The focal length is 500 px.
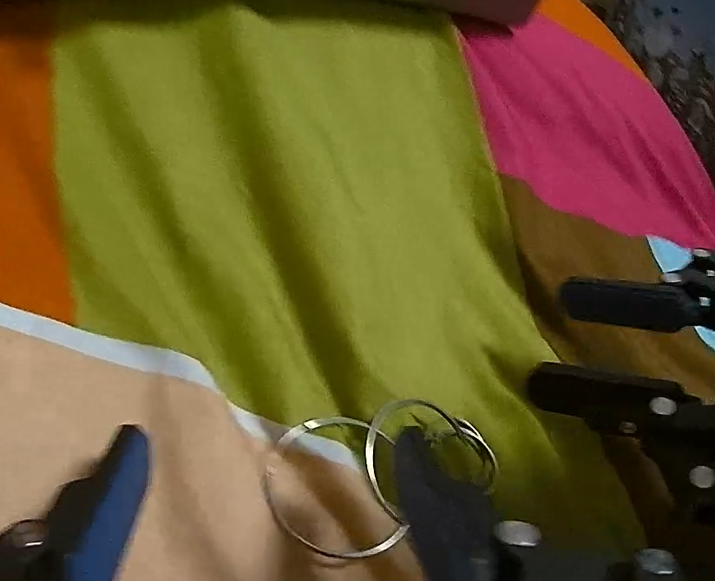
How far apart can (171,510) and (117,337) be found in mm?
56

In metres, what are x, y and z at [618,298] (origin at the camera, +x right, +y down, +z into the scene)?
(0.102, 0.002, 0.176)

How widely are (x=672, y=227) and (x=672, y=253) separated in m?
0.029

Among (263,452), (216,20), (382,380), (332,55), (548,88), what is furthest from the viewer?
(548,88)

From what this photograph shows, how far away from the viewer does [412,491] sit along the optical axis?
0.103 m

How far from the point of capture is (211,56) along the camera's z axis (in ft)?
0.626

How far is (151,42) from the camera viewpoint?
184mm

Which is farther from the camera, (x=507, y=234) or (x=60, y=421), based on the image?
(x=507, y=234)

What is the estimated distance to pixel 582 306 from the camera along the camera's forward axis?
186mm

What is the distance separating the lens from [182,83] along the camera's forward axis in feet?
0.606

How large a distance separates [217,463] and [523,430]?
11.8 cm

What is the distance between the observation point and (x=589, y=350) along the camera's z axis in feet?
0.722

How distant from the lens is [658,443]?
0.128 metres

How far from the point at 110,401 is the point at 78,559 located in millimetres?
71

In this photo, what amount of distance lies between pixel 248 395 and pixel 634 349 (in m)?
0.189

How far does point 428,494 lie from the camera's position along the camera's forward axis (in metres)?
0.095

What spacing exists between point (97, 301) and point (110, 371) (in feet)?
0.081

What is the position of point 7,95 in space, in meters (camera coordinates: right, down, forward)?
(-0.135, -0.081, 0.154)

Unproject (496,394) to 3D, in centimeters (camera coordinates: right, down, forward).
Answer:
(5.5, 4.0, 19.0)

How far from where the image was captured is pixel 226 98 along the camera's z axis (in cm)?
18.8

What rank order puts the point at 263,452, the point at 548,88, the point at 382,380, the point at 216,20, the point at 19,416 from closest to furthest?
1. the point at 19,416
2. the point at 263,452
3. the point at 382,380
4. the point at 216,20
5. the point at 548,88

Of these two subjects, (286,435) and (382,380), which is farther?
(382,380)

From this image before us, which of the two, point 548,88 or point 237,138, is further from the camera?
point 548,88
